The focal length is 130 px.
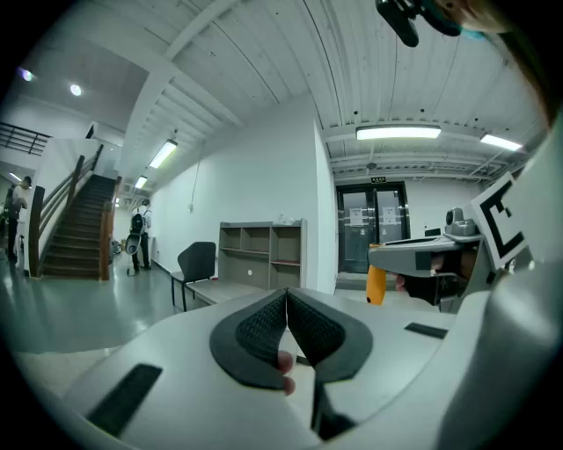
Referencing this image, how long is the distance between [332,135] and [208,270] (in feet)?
7.900

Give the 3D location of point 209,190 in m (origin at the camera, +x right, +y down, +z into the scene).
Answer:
(-1.006, -0.471, 1.686)

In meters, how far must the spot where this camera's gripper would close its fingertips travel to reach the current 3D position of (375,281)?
0.119

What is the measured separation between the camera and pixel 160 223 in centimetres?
257.9

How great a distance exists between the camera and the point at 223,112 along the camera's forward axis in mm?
1290

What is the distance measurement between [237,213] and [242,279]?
0.692m

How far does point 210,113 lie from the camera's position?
142.4 centimetres

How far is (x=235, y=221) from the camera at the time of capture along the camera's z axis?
1380mm

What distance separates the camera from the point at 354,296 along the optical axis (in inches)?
87.06

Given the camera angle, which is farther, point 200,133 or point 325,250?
point 200,133

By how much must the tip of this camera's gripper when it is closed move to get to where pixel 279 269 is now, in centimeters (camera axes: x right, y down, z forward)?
(-3.2, 32.9, 97.0)

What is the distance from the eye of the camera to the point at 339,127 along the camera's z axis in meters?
1.636

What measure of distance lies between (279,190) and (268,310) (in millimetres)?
1159

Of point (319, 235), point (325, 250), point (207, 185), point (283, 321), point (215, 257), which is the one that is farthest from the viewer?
point (207, 185)

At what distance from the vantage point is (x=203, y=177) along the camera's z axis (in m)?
1.813

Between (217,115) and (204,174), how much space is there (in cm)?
90.9

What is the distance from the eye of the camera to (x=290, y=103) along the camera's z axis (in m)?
1.260

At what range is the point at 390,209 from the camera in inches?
115.17

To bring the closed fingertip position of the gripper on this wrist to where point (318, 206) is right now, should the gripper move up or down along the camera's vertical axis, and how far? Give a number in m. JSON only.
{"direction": "up", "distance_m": 0.189}

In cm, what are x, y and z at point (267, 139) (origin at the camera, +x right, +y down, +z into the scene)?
(-15.9, -94.0, 132.0)

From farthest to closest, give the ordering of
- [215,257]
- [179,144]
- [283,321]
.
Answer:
[179,144] > [215,257] > [283,321]

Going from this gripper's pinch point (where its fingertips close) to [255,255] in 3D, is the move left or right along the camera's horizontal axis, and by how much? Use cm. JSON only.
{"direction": "left", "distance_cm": 25.7}

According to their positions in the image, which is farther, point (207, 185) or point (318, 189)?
point (207, 185)

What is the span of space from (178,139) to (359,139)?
9.696 ft

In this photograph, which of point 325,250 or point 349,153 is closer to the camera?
point 325,250

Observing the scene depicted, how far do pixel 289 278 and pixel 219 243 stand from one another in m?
0.778

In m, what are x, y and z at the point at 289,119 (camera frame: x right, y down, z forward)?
(0.083, -1.151, 1.229)
